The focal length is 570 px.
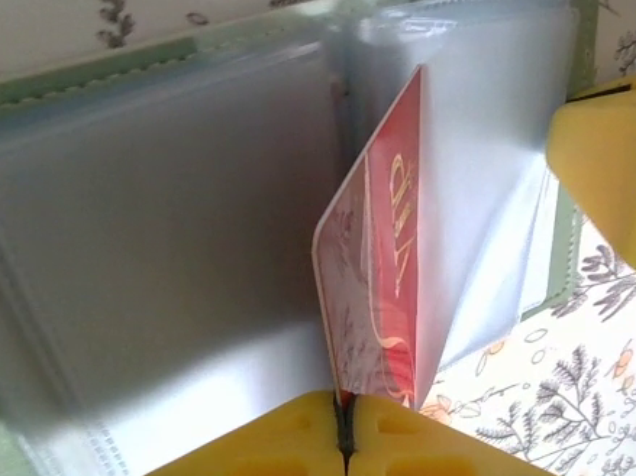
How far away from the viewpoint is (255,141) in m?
0.102

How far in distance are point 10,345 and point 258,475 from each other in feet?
0.166

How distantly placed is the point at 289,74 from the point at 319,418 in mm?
58

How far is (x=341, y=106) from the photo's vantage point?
0.109 metres

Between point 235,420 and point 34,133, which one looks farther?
point 235,420

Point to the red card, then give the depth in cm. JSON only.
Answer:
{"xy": [377, 252], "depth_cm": 9.7}

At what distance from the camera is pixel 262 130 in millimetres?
102

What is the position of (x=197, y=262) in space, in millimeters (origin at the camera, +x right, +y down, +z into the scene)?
(-22, 5, 106)

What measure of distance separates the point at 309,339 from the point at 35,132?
0.237 feet

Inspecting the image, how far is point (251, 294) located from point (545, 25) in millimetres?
89

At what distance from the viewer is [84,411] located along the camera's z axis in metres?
0.107

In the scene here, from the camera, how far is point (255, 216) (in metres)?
0.109

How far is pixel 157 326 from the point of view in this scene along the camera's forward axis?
10.8 centimetres

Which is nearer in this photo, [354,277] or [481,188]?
[354,277]

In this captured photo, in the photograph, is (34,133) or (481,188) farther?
(481,188)

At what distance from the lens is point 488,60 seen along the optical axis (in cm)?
11.9

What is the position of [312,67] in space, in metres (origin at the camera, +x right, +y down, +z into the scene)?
(-0.001, -0.031, 0.102)

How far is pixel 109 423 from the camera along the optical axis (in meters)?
0.111
